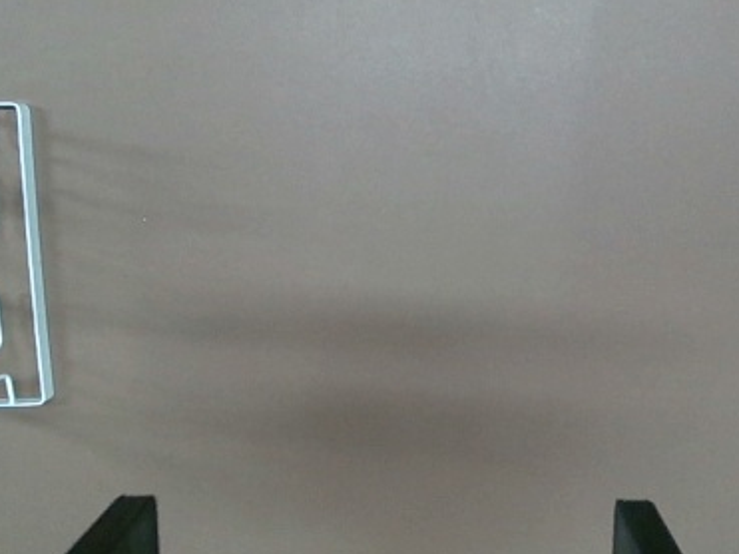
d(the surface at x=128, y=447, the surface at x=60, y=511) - 7.8 cm.
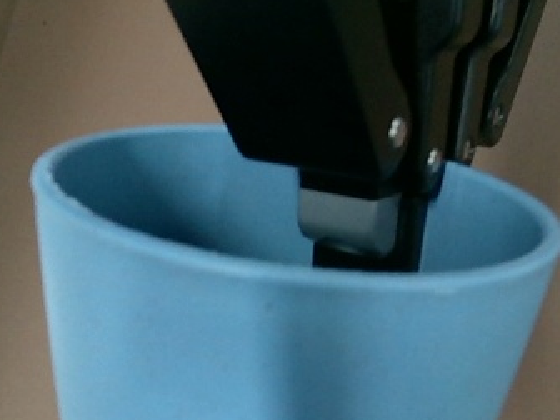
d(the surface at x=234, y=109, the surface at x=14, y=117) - 48.1 cm.
